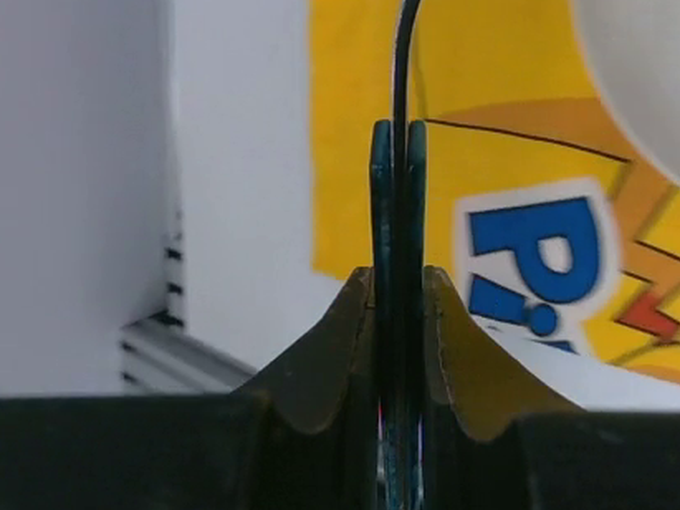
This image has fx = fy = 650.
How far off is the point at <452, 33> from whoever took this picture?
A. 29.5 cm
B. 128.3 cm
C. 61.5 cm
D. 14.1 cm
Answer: A
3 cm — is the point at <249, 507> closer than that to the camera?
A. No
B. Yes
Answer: A
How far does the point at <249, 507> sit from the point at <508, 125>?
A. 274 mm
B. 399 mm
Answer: A
